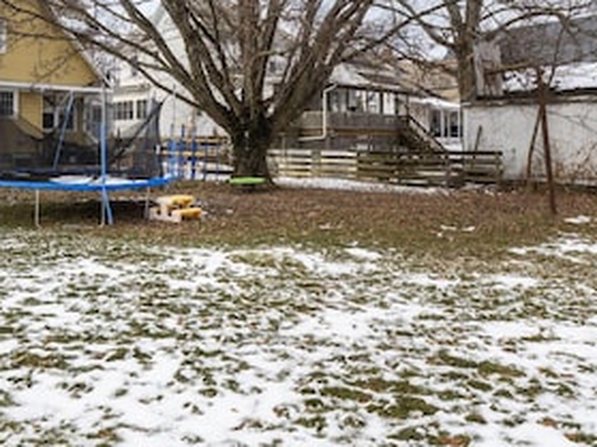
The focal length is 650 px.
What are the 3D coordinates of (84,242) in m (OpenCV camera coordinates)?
(-2.93, 0.26, 8.66)

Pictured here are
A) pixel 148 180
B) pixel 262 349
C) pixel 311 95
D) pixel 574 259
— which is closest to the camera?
pixel 262 349

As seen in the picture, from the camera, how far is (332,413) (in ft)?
12.0

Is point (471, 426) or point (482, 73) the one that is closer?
point (471, 426)

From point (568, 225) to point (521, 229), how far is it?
49.7 inches

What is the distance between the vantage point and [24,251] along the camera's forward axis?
7852mm

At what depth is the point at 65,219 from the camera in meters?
10.7

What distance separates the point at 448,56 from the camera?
2011 cm

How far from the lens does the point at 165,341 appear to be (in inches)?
185

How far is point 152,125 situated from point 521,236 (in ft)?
20.2

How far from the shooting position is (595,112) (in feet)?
61.1

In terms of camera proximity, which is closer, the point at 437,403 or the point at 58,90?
the point at 437,403

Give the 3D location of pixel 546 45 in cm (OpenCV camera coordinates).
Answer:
(991, -723, 2655)

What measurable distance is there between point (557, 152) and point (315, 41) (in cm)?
914

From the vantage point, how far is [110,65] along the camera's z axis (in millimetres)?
27587

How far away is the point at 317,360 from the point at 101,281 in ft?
9.55

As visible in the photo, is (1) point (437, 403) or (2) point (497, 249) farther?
(2) point (497, 249)

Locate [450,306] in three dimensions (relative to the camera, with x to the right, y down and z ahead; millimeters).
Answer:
(1315, 711, 6007)

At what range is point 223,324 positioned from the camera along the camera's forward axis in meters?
5.19

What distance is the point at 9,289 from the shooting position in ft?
19.5

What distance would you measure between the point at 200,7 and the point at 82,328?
1119 centimetres

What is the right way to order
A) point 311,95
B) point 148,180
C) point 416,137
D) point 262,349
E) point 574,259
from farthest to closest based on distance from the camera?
point 416,137, point 311,95, point 148,180, point 574,259, point 262,349

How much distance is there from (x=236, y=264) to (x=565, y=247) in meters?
4.96
